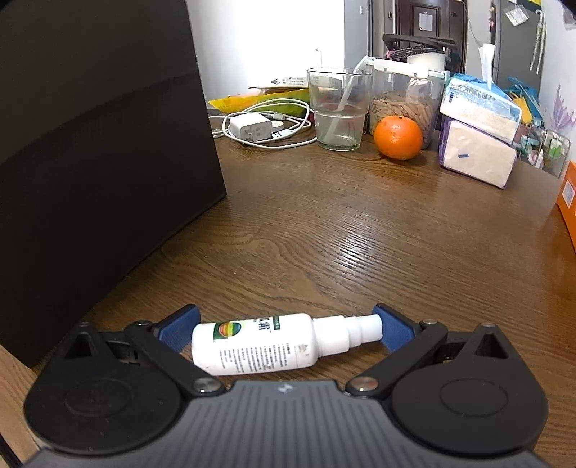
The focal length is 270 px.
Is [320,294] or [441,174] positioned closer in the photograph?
[320,294]

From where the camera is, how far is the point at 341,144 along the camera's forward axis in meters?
0.33

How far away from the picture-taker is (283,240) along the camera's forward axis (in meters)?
0.21

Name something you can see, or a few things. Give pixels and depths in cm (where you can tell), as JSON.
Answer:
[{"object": "large black box", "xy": [90, 162], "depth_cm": 13.8}, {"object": "glass", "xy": [338, 108]}, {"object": "white spray bottle", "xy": [259, 344], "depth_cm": 11.3}]

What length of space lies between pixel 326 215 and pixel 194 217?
120 millimetres

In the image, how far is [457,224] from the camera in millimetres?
216

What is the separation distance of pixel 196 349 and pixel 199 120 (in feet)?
0.60

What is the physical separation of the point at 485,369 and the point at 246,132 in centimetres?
36.9

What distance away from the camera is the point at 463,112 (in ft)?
0.80

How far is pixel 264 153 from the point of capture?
1.124 feet

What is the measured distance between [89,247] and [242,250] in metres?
0.12

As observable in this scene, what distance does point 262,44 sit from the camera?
2289 millimetres

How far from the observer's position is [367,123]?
38.0cm

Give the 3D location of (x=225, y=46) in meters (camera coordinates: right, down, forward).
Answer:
(-0.721, -2.262, 2.503)

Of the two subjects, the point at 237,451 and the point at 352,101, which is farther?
the point at 352,101

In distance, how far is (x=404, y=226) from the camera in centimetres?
21.7

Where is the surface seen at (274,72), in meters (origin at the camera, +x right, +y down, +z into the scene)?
(-0.134, -1.775, 2.459)

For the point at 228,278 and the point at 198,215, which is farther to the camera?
the point at 198,215
